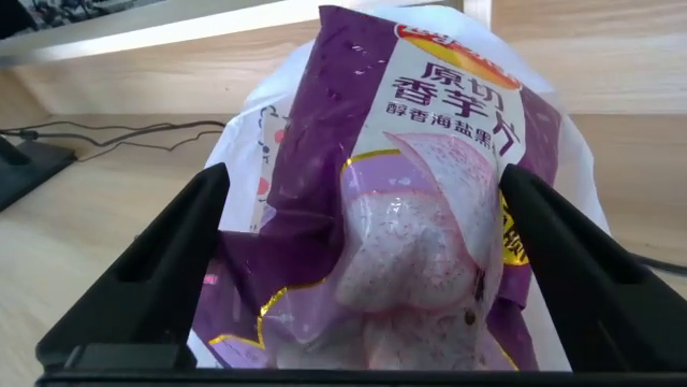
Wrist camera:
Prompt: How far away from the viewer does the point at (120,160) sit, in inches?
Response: Estimated at 22.5 inches.

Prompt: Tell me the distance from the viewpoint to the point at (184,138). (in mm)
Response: Around 601 millimeters.

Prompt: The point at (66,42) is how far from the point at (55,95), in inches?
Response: The distance is about 17.4 inches.

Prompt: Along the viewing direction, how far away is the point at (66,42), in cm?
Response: Roughly 48.3 centimeters.

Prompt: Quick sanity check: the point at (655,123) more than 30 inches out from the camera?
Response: No

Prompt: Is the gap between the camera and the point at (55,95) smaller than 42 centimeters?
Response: No

